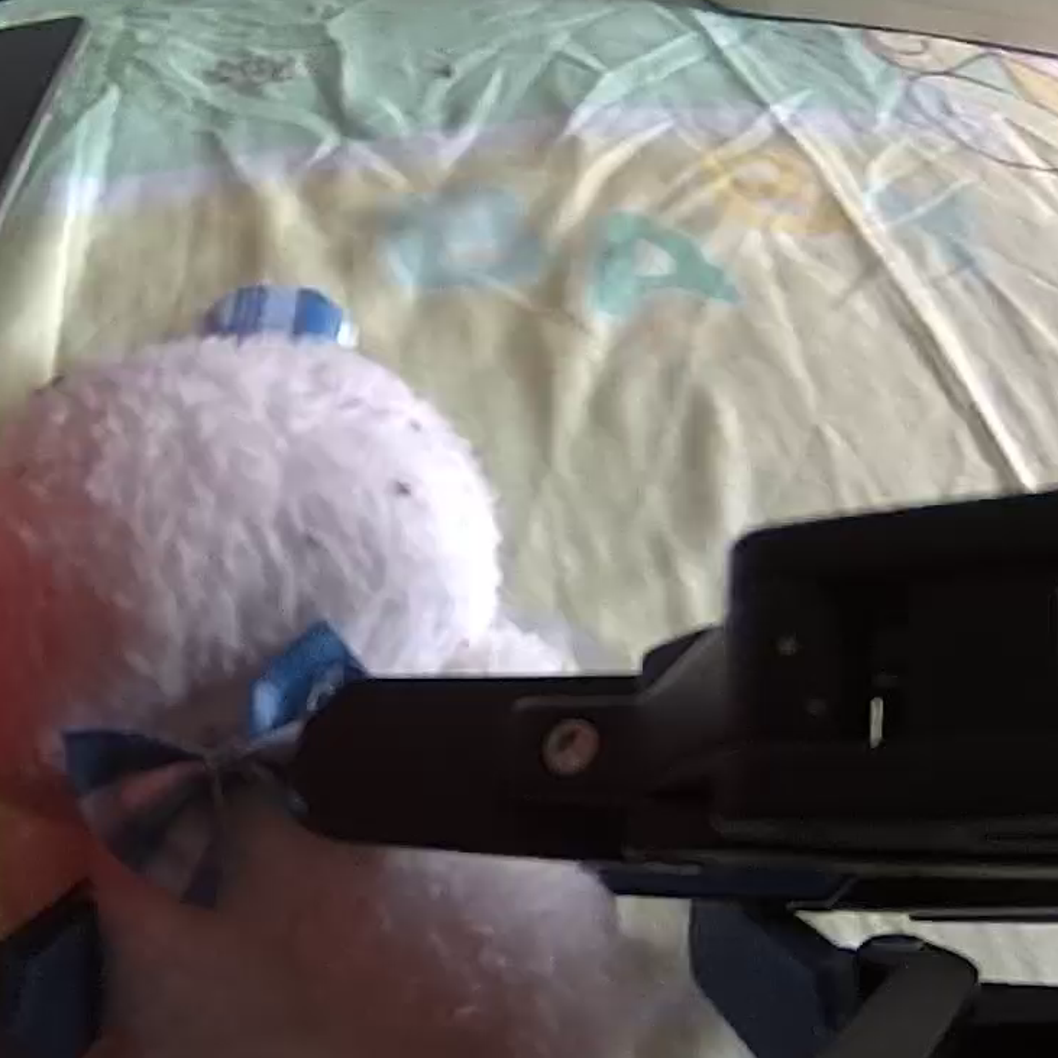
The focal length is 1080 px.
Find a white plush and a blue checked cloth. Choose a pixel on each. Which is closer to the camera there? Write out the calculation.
White plush: pixel (178, 505), depth ≈ 12.1 cm
Blue checked cloth: pixel (258, 310), depth ≈ 20.2 cm
Comparison: 12.1 < 20.2
Closer to the camera: white plush
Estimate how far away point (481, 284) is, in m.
0.24
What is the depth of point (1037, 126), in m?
0.29
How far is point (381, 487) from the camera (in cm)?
12.5
